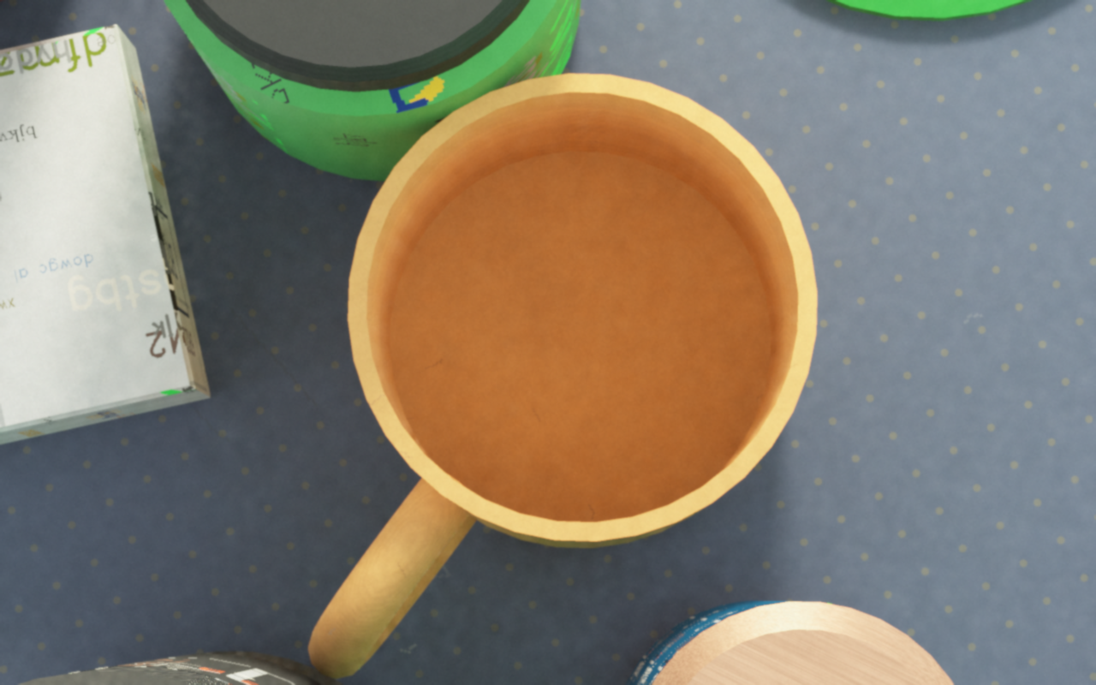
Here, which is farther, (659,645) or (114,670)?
(659,645)

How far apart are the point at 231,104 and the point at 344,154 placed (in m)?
0.051

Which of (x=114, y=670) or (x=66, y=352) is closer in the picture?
(x=114, y=670)

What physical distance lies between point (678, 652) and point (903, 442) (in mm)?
143

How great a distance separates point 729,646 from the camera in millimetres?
531

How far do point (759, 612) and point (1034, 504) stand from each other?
144 mm

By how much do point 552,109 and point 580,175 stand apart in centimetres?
6.1

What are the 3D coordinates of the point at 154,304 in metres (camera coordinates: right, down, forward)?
(-0.069, -0.007, 0.640)

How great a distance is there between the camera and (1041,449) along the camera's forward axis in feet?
2.188

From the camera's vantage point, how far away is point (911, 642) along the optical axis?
535 mm

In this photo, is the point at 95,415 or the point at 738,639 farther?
the point at 95,415

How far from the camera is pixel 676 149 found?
63.1 cm

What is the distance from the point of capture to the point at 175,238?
668 millimetres

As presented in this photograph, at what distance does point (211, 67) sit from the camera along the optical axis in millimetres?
601

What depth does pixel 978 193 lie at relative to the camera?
670 mm

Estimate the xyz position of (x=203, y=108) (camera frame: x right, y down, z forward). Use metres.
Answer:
(-0.064, -0.043, 0.672)

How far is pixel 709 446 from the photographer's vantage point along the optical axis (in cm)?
66.3
